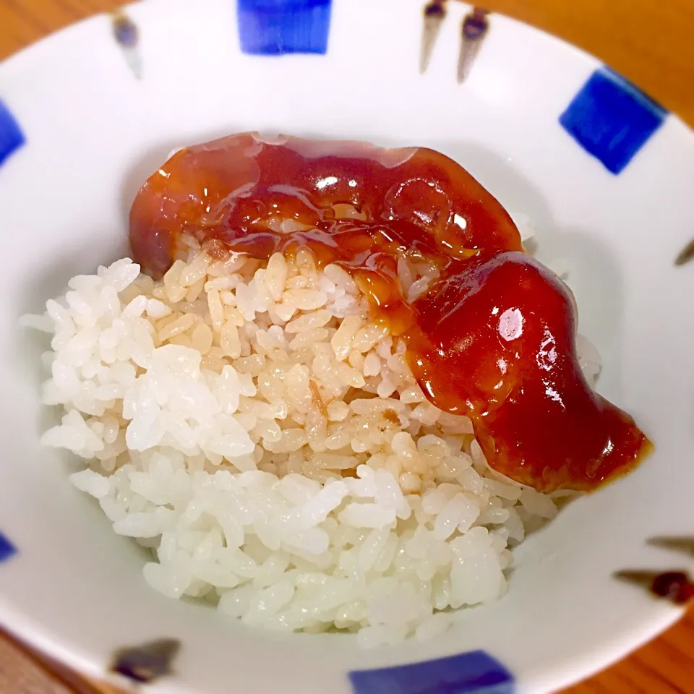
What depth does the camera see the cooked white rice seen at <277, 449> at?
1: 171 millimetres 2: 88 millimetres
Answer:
1
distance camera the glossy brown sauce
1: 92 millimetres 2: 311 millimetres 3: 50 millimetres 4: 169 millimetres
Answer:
4
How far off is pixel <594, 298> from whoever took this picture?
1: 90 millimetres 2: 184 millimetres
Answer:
2
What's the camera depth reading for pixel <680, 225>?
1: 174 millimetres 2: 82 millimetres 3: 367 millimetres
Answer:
1
